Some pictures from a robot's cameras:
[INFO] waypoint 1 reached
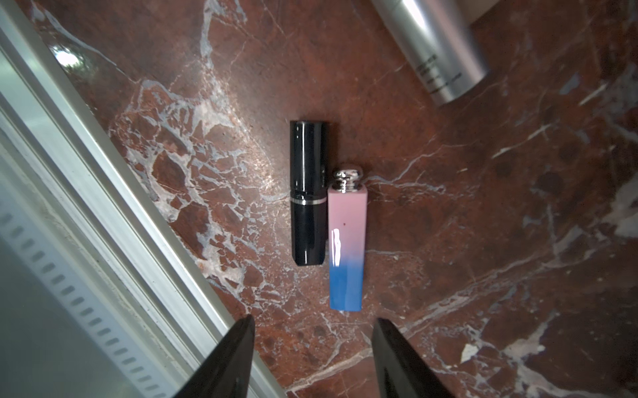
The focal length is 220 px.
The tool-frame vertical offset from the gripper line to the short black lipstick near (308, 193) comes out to 4 cm up.
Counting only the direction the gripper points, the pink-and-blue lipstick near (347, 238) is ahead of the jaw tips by 4 cm.
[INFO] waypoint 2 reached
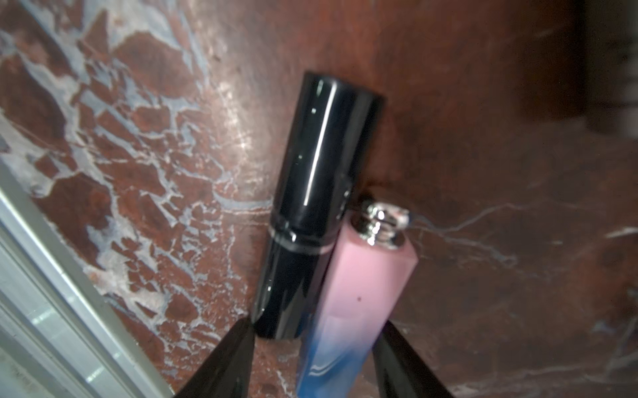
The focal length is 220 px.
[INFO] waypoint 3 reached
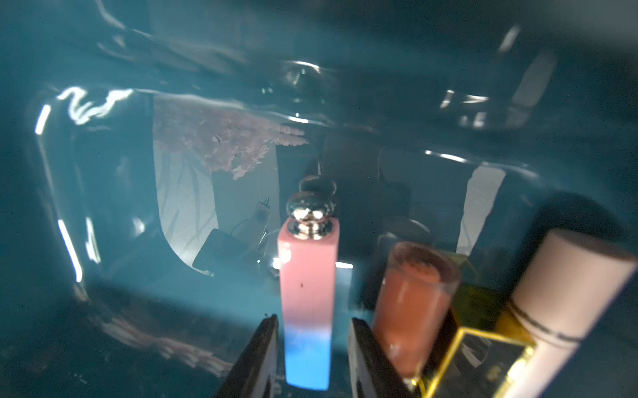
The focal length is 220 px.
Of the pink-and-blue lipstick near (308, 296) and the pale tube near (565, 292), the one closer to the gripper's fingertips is the pink-and-blue lipstick.
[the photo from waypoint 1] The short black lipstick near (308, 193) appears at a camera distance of 12 cm.
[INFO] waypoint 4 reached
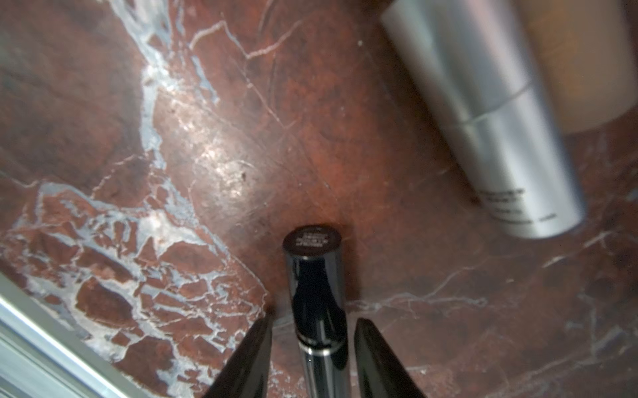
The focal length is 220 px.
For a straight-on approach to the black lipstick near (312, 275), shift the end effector 0 cm to the left and 4 cm up.
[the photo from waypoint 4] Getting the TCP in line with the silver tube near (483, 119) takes 4 cm to the right and 8 cm up.
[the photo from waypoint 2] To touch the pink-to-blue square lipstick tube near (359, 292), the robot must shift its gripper 1 cm to the right, 4 cm up and 2 cm back.
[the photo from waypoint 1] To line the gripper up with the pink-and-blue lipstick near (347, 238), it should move 2 cm to the right and 2 cm up.
